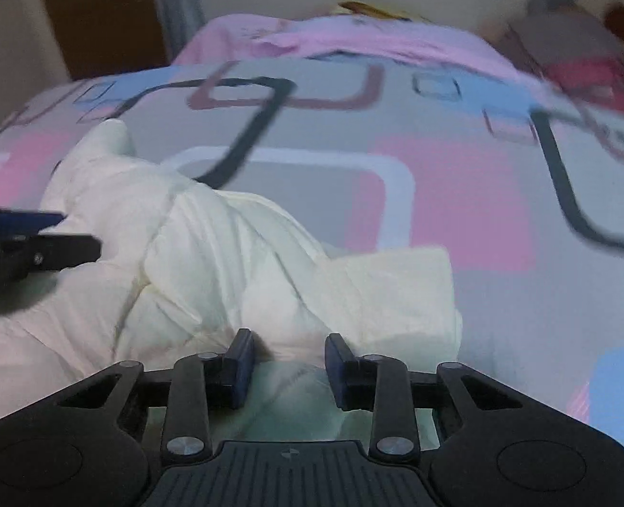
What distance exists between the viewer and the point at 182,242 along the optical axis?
13.8cm

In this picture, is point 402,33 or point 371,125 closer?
point 371,125

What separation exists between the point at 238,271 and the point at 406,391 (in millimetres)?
82

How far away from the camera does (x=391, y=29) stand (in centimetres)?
54.5

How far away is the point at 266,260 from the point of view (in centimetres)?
13.7

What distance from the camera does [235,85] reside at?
370mm

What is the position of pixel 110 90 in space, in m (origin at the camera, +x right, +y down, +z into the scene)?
(-0.282, -0.235, 0.411)

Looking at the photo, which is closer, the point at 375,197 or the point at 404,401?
the point at 404,401

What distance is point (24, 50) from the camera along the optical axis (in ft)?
4.70

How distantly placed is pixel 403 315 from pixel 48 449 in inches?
4.77

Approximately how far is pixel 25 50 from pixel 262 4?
1579 mm

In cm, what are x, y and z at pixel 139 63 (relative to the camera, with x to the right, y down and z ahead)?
(-96.8, -109.7, 166.2)

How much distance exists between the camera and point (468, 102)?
0.32 meters

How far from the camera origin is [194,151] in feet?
0.93

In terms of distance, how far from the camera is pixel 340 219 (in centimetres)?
22.2

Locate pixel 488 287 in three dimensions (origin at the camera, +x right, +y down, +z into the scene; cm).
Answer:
(9.6, 1.8, 17.7)

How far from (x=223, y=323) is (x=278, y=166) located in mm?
161

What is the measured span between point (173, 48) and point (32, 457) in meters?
1.96

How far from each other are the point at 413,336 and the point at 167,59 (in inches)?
79.33

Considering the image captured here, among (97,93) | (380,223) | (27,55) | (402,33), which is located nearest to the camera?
(380,223)

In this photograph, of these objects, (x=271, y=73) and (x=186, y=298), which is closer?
(x=186, y=298)

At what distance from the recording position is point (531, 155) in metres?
0.26

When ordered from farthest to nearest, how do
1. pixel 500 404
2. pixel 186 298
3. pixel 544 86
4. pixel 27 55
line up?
pixel 27 55
pixel 544 86
pixel 186 298
pixel 500 404
